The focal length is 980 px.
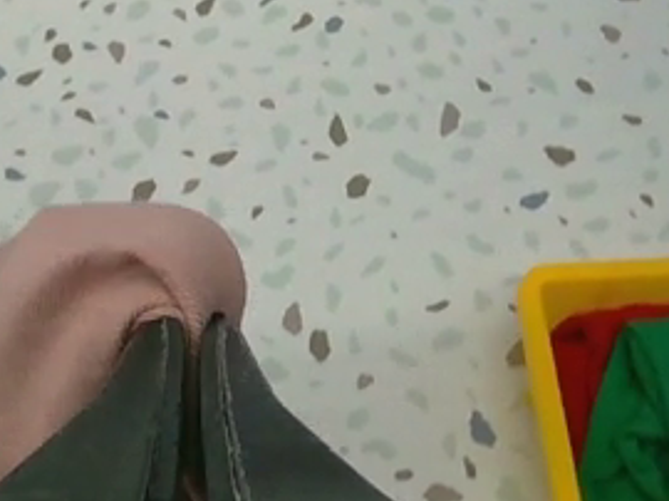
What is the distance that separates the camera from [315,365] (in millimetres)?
581

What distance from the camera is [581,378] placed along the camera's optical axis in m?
0.55

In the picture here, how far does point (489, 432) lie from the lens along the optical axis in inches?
22.22

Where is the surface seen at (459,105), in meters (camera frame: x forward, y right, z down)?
(0.667, 0.082, -0.097)

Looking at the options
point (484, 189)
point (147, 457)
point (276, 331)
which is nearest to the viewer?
point (147, 457)

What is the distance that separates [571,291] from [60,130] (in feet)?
1.15

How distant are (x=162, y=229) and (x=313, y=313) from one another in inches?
17.41

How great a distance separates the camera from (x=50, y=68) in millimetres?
680

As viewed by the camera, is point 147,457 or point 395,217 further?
point 395,217

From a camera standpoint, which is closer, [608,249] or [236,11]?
[608,249]

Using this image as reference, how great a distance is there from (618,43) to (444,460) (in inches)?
12.55

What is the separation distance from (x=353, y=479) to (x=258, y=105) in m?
0.60

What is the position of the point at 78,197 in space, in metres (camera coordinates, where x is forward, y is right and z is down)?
(0.632, -0.170, -0.035)

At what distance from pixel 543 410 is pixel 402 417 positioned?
0.292 ft

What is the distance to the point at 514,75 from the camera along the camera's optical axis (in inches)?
26.71

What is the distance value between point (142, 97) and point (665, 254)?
35.2cm

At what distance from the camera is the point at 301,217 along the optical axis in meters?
0.63

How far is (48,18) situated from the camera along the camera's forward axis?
2.301ft

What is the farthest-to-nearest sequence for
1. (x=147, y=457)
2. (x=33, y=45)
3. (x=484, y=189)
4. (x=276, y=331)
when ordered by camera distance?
1. (x=33, y=45)
2. (x=484, y=189)
3. (x=276, y=331)
4. (x=147, y=457)

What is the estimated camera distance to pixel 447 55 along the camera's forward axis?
2.252 feet

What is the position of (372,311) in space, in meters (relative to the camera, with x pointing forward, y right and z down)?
(0.598, 0.022, 0.036)

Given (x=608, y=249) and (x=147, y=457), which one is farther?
(x=608, y=249)

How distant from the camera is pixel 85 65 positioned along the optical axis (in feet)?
2.24
